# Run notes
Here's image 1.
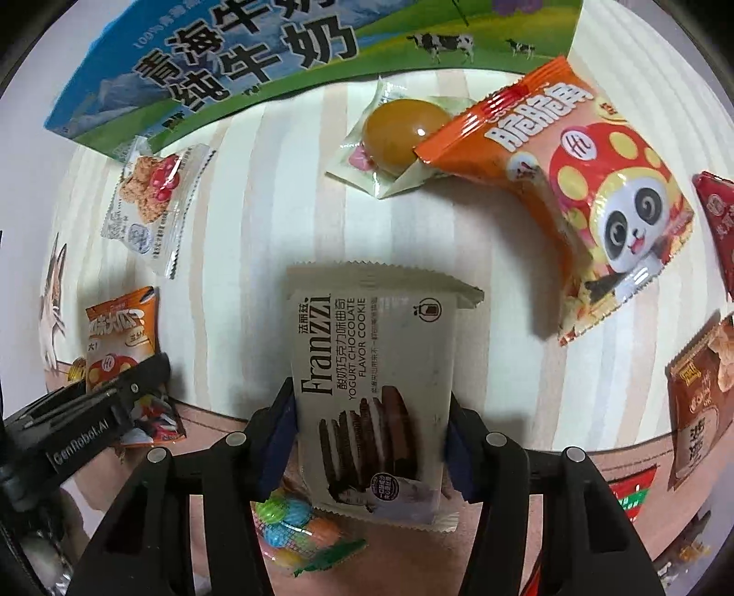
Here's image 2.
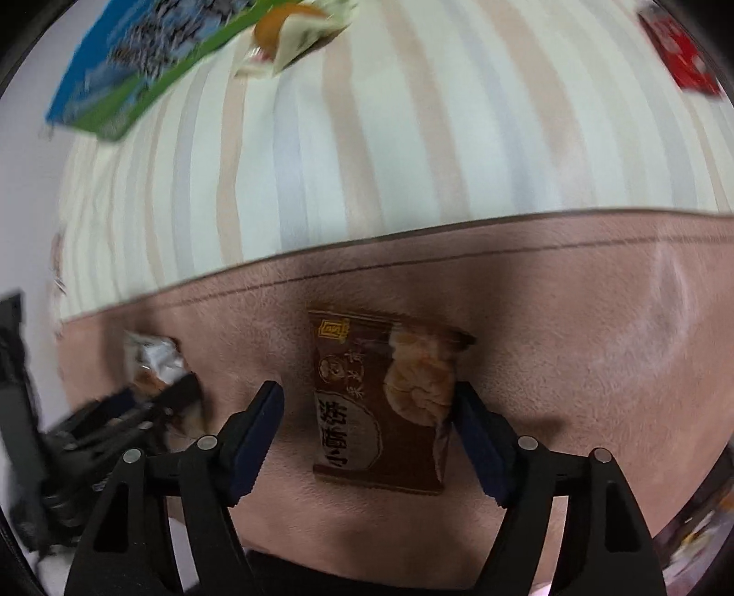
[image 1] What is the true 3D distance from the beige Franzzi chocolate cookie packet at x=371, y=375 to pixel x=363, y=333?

1.3 cm

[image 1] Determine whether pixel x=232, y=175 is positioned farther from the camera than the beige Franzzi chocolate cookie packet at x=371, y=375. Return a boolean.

true

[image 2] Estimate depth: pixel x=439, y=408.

8.7 cm

